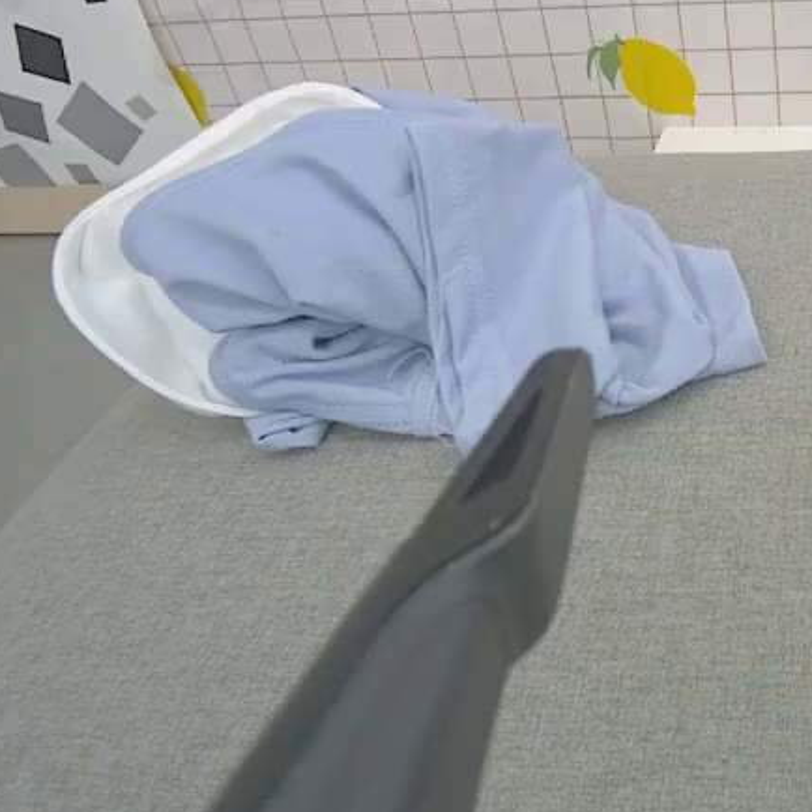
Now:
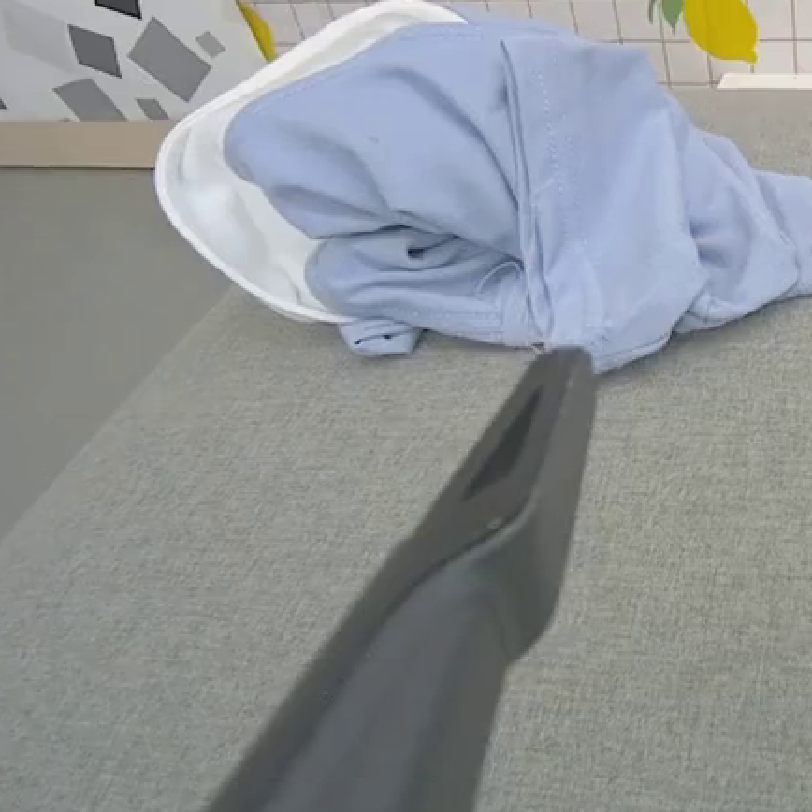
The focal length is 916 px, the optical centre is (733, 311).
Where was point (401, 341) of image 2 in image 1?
[308, 434]
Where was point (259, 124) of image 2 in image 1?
[156, 217]
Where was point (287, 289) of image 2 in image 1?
[190, 382]
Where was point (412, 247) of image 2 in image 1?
[318, 338]
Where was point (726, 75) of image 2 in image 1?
[666, 130]
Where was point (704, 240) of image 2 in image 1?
[618, 320]
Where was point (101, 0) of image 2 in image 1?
[29, 66]
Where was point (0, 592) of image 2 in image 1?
out of view
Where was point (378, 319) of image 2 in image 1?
[284, 412]
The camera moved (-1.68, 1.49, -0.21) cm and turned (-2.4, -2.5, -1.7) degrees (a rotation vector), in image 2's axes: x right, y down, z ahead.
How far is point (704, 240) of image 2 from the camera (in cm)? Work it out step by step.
Same point in image 1: (618, 320)
Lens distortion: small
With the camera's turn undone = (618, 320) rotated by (2.4, 2.5, 1.7) degrees = (659, 279)
Disparity in x = 659 − 704 = -45 px
Pixels from centre = 659 − 733 = -74 px
Depth = (focal length × move right − pixels from centre × move ahead) ÷ disparity = (916 × (-1.68) − (-74) × (-0.21)) ÷ (-45) = (-1538.88 − 15.54) ÷ (-45) = -1554.42 ÷ (-45) = 34.5 cm
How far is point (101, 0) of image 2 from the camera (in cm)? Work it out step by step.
Same point in image 1: (29, 66)
Lens distortion: too large to triangulate
Estimated depth ≈ 108.2 cm
